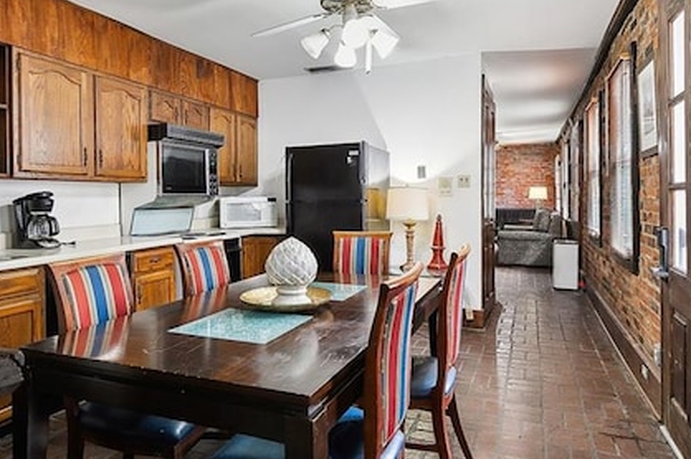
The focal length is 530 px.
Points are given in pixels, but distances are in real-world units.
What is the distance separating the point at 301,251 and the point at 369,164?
258cm

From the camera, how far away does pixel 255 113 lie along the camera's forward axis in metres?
5.62

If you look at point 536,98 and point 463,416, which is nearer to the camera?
point 463,416

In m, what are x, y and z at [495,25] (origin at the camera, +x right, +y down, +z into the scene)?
(1.12, -1.54, 3.94)

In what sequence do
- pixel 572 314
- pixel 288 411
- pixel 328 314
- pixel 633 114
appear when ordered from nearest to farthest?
pixel 288 411 → pixel 328 314 → pixel 633 114 → pixel 572 314

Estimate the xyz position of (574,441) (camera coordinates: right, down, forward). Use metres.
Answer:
(1.11, 1.03, 2.74)

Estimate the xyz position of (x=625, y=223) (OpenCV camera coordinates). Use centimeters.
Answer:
(208, -6, 408)

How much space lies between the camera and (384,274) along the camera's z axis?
3202 mm

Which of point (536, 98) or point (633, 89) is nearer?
point (633, 89)

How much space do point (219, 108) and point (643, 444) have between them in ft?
13.6

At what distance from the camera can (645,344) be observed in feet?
10.9

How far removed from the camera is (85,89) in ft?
11.4

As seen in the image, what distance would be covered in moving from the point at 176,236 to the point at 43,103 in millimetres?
1463

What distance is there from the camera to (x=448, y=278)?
7.05ft

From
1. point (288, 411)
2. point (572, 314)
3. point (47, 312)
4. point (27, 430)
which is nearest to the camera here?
point (288, 411)

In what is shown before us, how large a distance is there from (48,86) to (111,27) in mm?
755

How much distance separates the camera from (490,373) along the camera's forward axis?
12.1 ft

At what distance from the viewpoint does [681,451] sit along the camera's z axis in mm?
2535

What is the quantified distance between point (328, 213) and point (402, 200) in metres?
0.67

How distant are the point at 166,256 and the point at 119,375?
256cm

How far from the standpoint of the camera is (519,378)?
3.59m

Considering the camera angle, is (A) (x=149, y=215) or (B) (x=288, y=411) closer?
(B) (x=288, y=411)

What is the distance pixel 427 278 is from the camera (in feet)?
9.54
